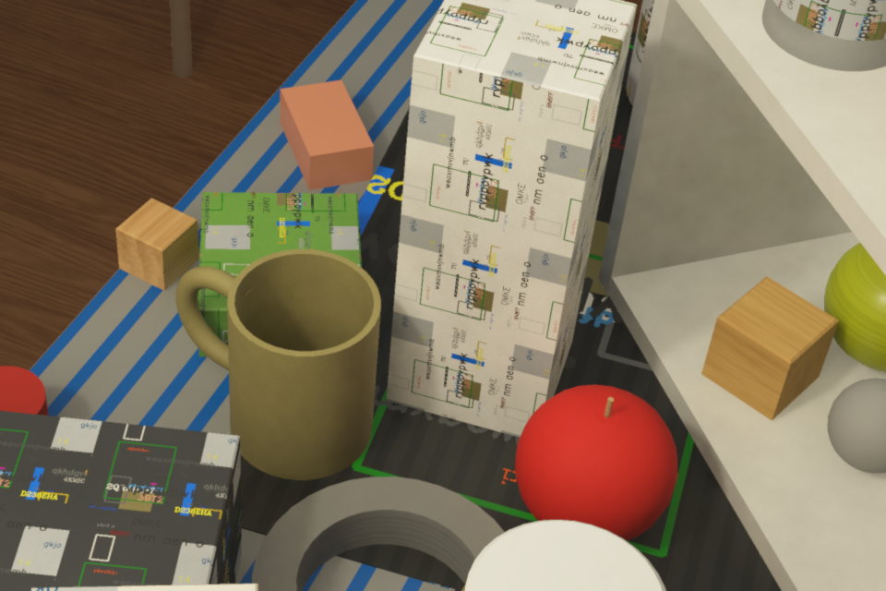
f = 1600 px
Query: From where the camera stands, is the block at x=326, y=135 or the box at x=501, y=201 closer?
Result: The box
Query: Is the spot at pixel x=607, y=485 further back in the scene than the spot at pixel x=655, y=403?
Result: No
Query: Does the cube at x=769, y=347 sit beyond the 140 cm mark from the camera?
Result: No
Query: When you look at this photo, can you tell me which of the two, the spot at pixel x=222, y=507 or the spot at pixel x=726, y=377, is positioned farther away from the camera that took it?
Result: The spot at pixel x=726, y=377
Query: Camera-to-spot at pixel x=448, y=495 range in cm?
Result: 68.9 cm
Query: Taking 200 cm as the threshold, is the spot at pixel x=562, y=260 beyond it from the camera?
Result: No
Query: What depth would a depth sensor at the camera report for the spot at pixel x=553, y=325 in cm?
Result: 69.2 cm
